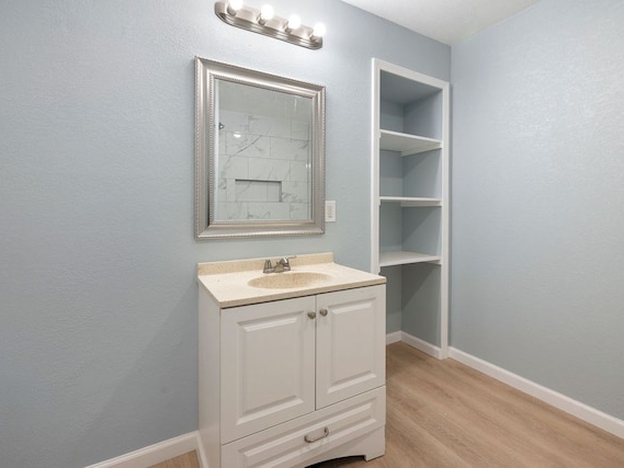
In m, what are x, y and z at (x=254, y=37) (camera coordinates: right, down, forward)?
(-0.29, -1.00, 1.56)

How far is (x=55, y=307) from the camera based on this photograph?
3.96ft

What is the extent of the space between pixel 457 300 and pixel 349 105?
165cm

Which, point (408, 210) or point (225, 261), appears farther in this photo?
point (408, 210)

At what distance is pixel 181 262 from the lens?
4.69 feet

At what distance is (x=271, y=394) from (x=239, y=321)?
0.32 metres

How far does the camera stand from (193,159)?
144 centimetres

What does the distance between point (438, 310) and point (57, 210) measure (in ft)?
7.82

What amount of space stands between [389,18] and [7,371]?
268 centimetres

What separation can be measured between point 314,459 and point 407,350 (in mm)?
1480

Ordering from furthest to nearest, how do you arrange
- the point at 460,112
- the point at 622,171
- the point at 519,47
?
the point at 460,112
the point at 519,47
the point at 622,171

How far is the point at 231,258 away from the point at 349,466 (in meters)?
1.10

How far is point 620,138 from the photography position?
1.48m

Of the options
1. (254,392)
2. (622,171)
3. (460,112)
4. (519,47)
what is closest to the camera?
(254,392)

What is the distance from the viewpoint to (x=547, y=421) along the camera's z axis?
164cm

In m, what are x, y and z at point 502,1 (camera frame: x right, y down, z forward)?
(1.14, -1.38, 1.81)

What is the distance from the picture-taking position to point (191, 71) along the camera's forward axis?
1422 mm

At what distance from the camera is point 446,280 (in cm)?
234

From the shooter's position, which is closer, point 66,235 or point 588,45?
point 66,235

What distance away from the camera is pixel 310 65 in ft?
5.66

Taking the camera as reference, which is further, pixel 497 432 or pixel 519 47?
pixel 519 47

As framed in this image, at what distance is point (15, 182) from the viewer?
1140 millimetres

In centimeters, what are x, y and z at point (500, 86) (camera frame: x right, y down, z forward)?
(124, -97, 200)
